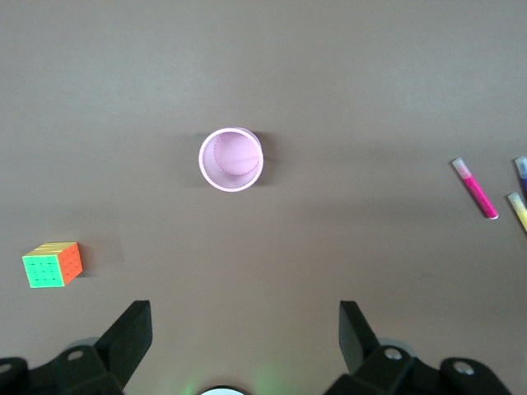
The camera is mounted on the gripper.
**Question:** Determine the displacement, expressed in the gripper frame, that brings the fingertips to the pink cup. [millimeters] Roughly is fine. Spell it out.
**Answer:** forty-seven millimetres to the left; one hundred five millimetres up; three hundred eighty-four millimetres forward

